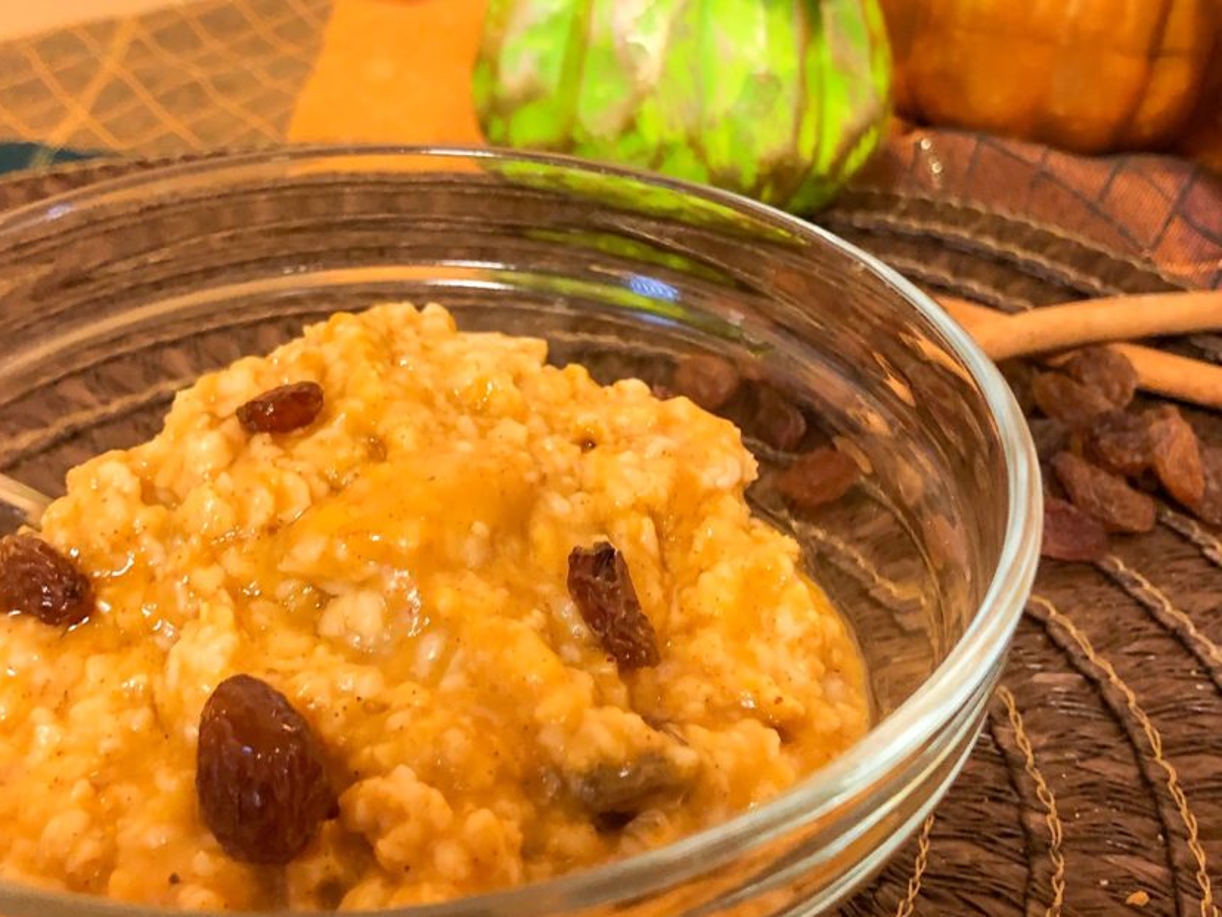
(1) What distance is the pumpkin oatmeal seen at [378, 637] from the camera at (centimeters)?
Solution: 20
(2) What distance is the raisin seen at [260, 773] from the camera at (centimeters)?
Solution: 18
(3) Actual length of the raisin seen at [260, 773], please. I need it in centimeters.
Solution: 2
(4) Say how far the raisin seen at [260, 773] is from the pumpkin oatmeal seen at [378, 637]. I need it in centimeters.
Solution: 3
